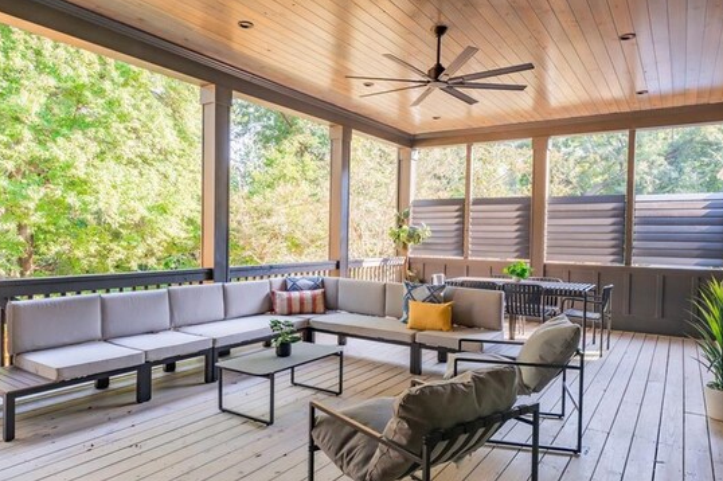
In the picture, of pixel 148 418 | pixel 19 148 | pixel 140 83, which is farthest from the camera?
pixel 140 83

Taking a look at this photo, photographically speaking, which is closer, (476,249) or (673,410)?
(673,410)

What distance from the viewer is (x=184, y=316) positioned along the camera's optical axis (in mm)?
4761

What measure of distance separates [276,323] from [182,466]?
1398 mm

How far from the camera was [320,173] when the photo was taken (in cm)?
1226

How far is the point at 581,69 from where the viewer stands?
533 centimetres

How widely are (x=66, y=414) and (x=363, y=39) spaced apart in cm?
405

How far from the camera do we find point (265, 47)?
493 centimetres

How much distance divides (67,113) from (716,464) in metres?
9.11

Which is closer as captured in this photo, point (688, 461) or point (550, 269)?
point (688, 461)

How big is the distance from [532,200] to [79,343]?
6694 mm

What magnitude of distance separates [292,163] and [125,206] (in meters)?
4.32

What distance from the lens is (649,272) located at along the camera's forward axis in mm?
7063

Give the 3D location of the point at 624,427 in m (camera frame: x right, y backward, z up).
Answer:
(1.91, -3.48, -1.36)

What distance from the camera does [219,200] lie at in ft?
17.9

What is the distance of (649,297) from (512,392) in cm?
609

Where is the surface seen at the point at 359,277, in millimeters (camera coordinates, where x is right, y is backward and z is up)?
(-36, -8152, -631)

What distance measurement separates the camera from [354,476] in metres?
2.04

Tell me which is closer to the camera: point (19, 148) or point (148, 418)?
point (148, 418)

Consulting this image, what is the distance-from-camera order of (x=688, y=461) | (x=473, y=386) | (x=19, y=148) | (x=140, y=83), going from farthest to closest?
(x=140, y=83) > (x=19, y=148) > (x=688, y=461) > (x=473, y=386)

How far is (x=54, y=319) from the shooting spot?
12.5 feet

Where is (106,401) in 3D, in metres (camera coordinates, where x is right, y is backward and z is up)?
(-2.06, -3.83, -1.30)

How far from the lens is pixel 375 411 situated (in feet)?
7.96
